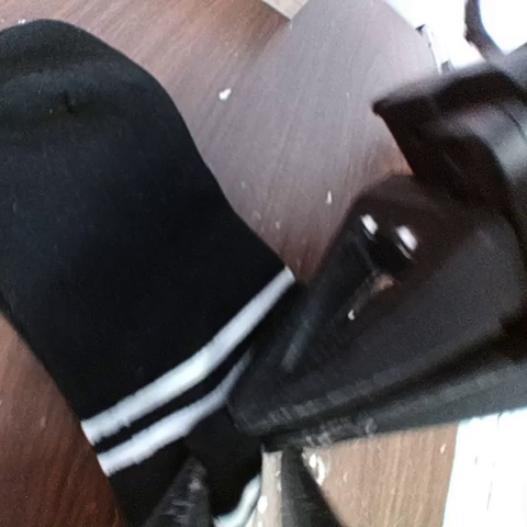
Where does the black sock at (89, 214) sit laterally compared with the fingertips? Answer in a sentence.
My estimate is 4.4 cm left.
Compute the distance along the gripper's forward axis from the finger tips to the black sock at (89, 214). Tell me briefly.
Roughly 3.1 cm ahead of the tips.
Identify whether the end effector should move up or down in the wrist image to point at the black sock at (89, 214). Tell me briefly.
Needs to go up.
